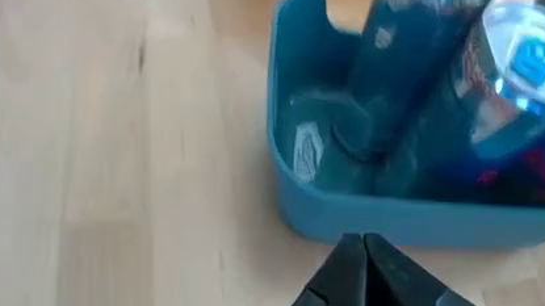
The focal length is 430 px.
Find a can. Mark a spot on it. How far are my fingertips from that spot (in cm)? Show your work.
Where the fingertips would meet: pixel (369, 259), depth ~ 10.9 cm
Can: pixel (520, 80), depth ~ 15.6 cm
Ahead = object depth - fingertip depth = 15.6 - 10.9 = 4.7 cm
Right of the fingertips ~ 6.0 cm
Down from the fingertips ~ -5.8 cm
Total distance = sqrt(ahead**2 + right**2 + down**2) = sqrt(4.7**2 + 6.0**2 + (-5.8)**2) = 9.6 cm
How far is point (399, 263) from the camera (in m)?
0.087
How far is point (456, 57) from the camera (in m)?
0.182
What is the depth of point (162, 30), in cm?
31.5
